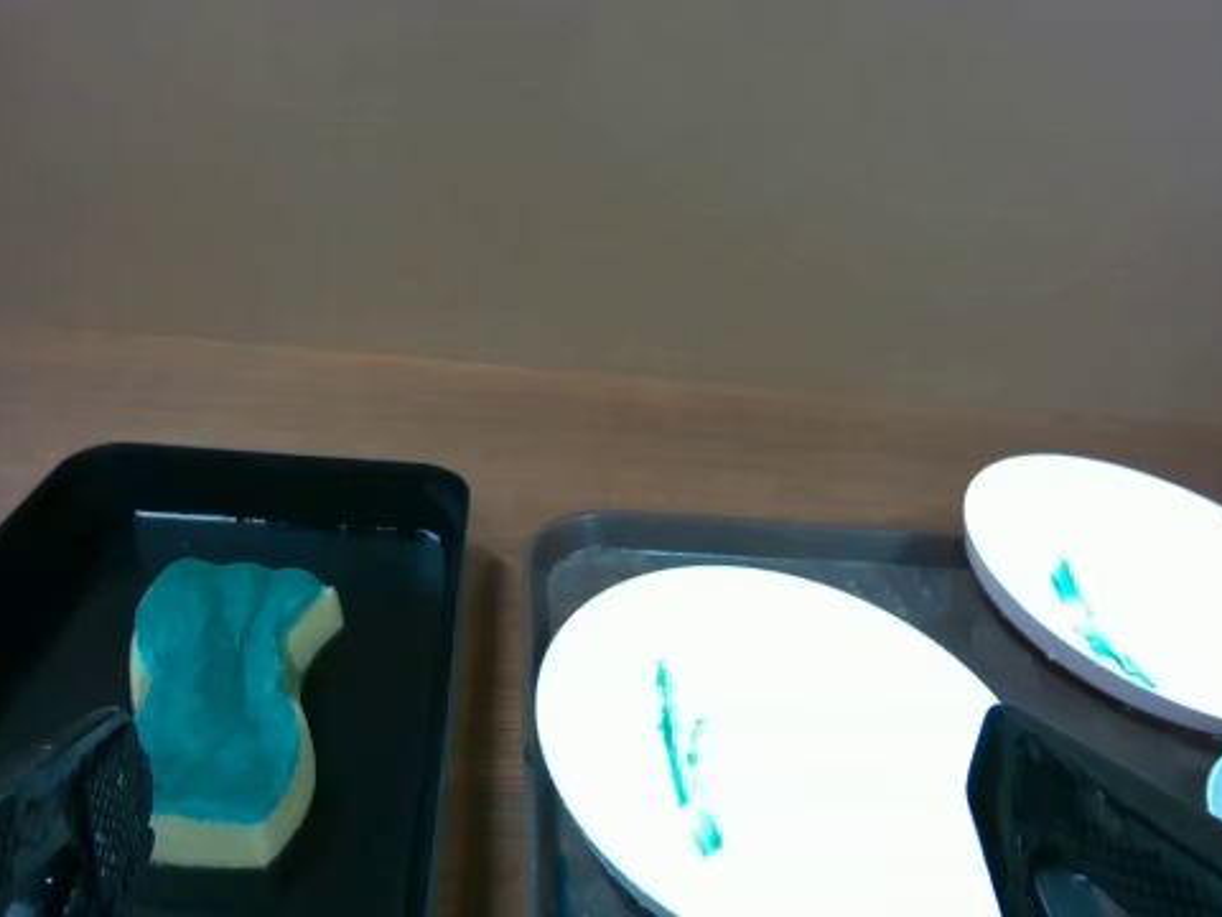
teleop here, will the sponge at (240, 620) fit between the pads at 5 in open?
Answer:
Yes.
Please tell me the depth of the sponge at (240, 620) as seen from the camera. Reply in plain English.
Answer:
From the lens, the sponge at (240, 620) is about 308 mm away.
